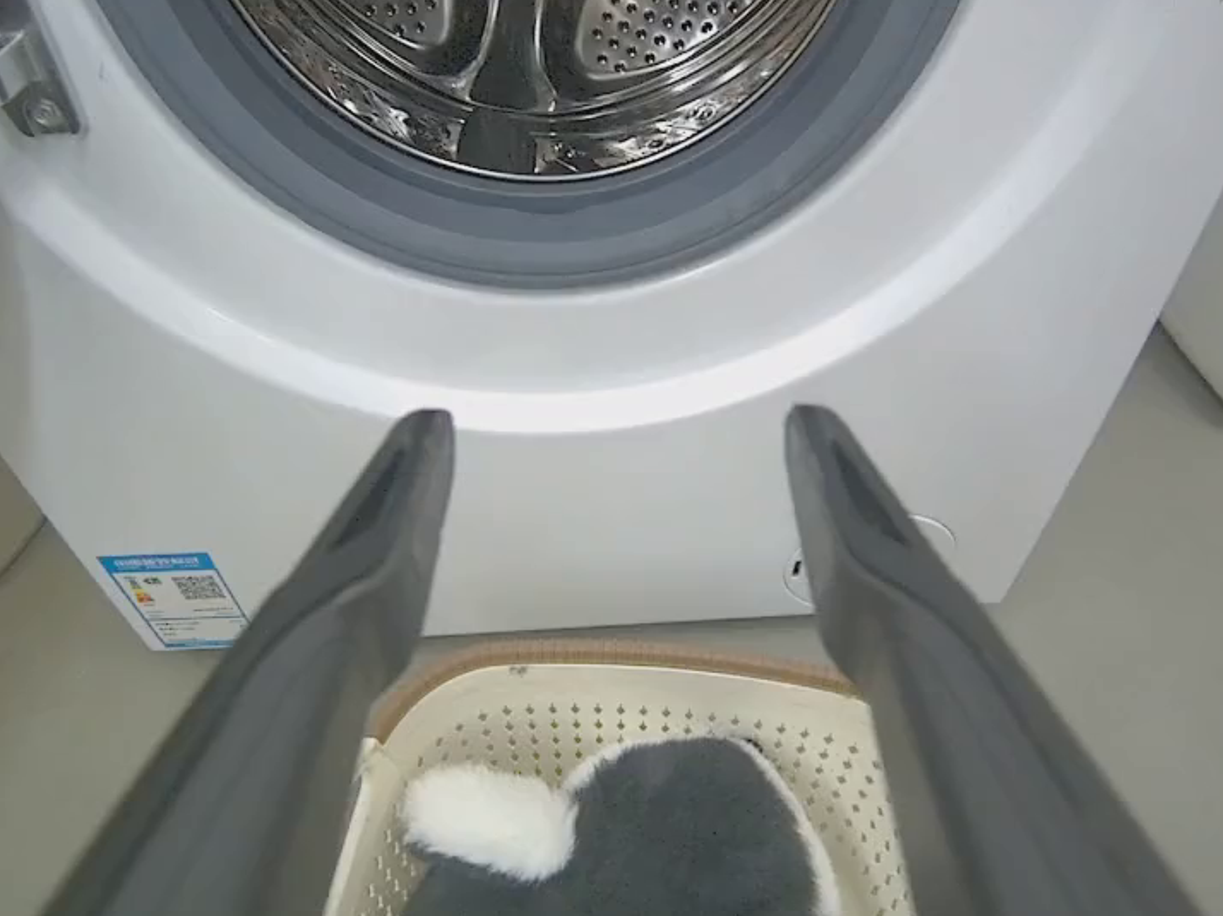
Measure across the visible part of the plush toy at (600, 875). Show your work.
Physical size ~ 20.2 cm
Endpoints: (420, 875), (835, 875)
Size in pixels = 835 - 420 = 415 px
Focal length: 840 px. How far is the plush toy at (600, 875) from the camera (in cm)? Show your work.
Distance from the camera = focal length * physical size / size in pixels = 840 * 20.2 / 415 = 40.9 cm
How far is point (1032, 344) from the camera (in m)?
0.427
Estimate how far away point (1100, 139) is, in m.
0.350
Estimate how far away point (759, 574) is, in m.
0.559
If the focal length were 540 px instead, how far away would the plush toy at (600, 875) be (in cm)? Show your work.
Distance from the camera = focal length * physical size / size in pixels = 540 * 20.2 / 415 = 26.3 cm
